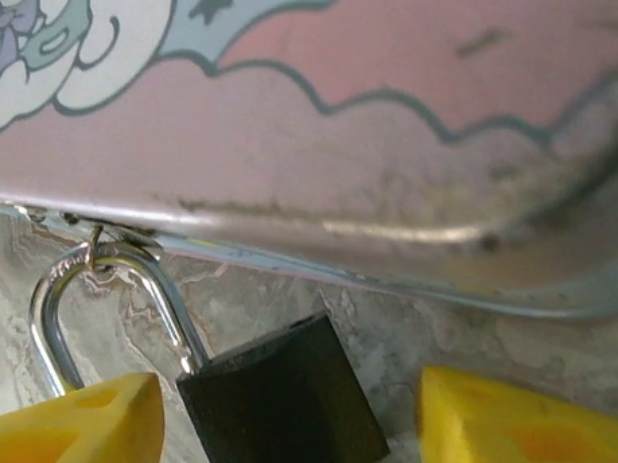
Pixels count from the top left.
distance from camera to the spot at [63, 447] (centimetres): 7.2
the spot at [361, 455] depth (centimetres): 9.8
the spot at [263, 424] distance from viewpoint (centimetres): 9.5
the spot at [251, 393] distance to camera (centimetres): 9.5
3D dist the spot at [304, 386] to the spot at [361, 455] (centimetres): 1.6
